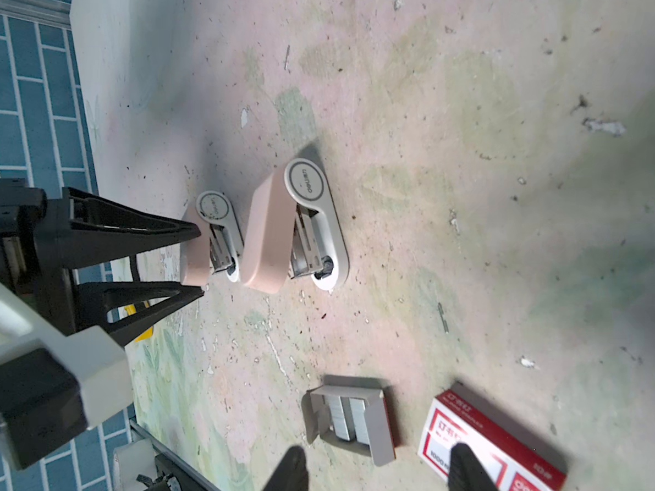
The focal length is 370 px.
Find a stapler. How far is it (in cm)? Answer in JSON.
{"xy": [295, 244], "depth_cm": 19.3}
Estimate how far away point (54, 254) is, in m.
0.184
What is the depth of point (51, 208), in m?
0.193
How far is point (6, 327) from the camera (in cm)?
15.3
